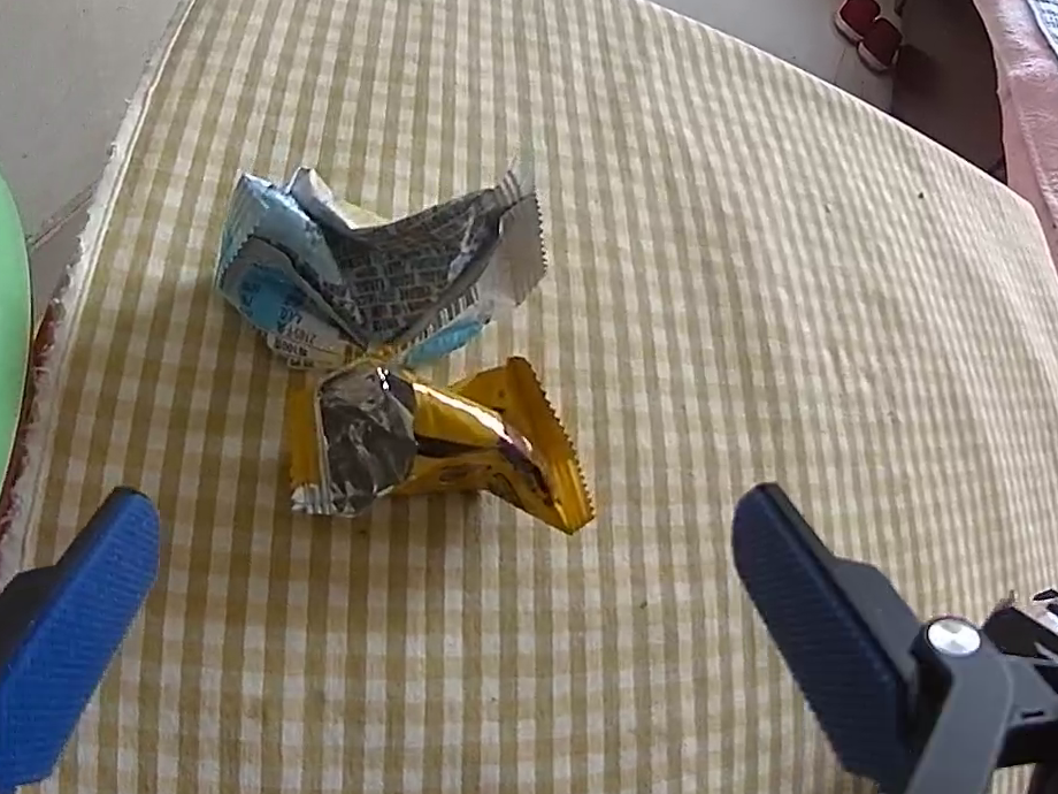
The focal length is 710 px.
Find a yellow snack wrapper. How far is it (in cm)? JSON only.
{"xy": [368, 430], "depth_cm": 16.1}
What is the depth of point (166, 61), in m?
0.23
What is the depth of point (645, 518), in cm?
20.1
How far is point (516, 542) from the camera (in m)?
0.19
